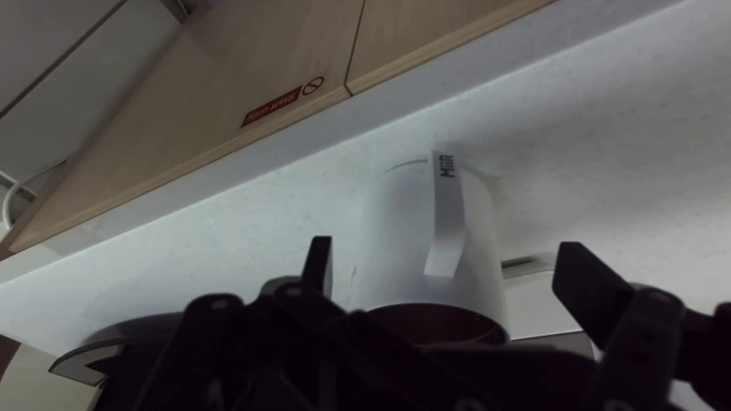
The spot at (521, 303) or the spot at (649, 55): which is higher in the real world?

spot at (521, 303)

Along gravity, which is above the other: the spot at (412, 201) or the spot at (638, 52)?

spot at (412, 201)

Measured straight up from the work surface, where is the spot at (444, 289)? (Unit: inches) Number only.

3.3

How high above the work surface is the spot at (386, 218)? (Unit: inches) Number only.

1.5

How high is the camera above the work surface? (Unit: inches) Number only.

7.4

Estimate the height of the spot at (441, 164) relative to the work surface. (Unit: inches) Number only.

0.8

